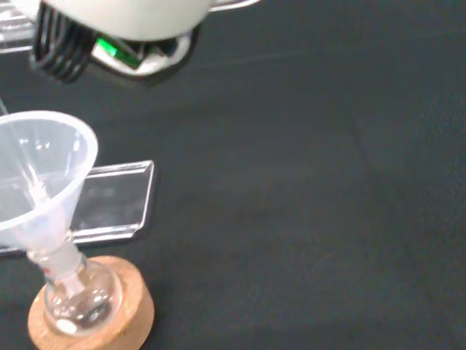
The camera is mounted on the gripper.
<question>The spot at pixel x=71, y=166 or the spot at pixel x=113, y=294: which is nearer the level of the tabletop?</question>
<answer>the spot at pixel x=113, y=294</answer>
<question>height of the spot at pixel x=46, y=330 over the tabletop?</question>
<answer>about 0.03 meters</answer>
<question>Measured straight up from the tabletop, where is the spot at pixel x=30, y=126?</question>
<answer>about 0.15 meters</answer>
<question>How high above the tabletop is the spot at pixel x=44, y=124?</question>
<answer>about 0.15 meters</answer>
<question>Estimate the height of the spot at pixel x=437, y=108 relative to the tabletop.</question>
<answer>about 0.00 meters</answer>
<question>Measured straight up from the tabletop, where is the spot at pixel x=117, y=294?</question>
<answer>about 0.03 meters</answer>
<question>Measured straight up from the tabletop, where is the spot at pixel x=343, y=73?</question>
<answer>about 0.00 meters</answer>
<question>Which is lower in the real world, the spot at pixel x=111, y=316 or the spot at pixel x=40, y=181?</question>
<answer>the spot at pixel x=111, y=316</answer>
